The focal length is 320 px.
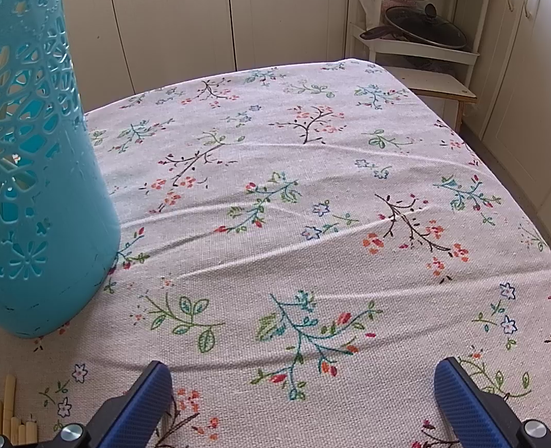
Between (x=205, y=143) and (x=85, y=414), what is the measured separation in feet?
0.605

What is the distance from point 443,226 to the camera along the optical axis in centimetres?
15.3

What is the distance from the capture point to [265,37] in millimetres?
940

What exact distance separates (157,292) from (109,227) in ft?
0.154

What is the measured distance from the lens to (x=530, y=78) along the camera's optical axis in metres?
0.573

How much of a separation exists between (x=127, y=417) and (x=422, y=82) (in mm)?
899

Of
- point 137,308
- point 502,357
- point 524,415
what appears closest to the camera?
point 524,415

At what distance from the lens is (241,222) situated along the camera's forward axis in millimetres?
165

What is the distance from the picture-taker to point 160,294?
0.139 m

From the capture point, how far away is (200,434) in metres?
0.095

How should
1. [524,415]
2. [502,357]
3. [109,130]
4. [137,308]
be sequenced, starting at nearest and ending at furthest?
[524,415] → [502,357] → [137,308] → [109,130]

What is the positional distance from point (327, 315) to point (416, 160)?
0.125 m

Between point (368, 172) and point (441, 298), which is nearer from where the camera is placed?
point (441, 298)

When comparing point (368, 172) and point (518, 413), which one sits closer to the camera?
point (518, 413)

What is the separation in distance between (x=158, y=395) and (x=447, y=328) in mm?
119

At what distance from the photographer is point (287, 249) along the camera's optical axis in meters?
0.150

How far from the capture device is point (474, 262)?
0.136m

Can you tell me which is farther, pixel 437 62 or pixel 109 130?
pixel 437 62

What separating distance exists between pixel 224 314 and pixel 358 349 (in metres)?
0.057

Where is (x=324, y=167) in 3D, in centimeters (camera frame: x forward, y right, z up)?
(19.1, 2.9, 3.5)

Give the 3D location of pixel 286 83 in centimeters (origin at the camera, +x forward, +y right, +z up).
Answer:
(27.8, 0.8, 13.2)

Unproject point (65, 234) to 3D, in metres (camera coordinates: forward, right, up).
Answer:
(0.117, -0.091, 0.000)

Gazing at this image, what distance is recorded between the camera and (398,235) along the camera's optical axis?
0.496 ft
